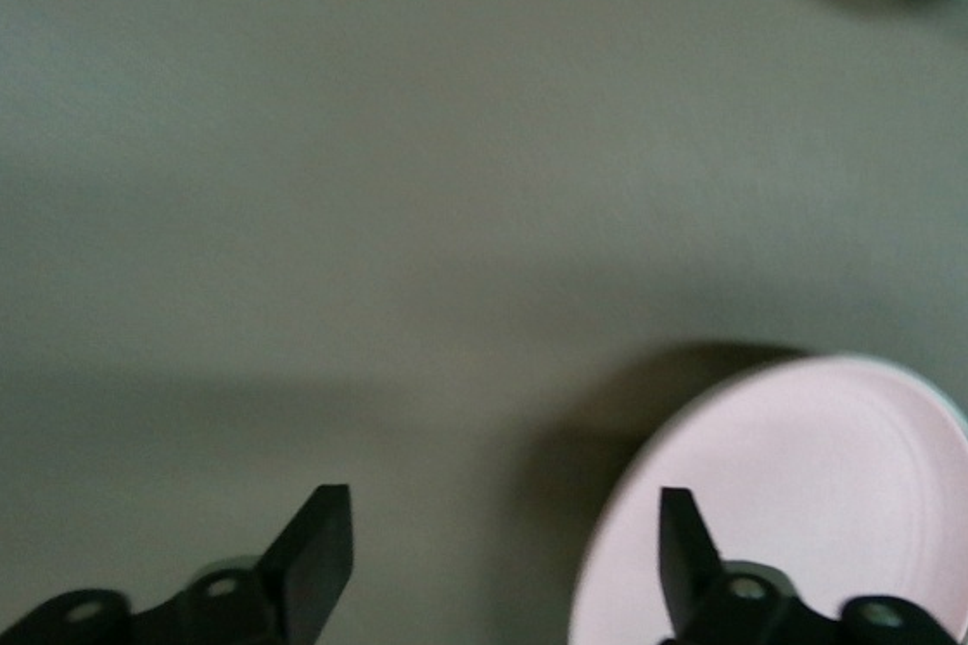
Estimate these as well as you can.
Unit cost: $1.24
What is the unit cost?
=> $1.24
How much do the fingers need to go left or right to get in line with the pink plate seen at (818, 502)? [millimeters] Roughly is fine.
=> right 126 mm
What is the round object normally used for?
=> Holding or serving food
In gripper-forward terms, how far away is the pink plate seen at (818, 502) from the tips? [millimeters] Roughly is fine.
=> 115 mm
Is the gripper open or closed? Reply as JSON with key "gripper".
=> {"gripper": "open"}
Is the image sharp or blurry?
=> Somewhat blurry
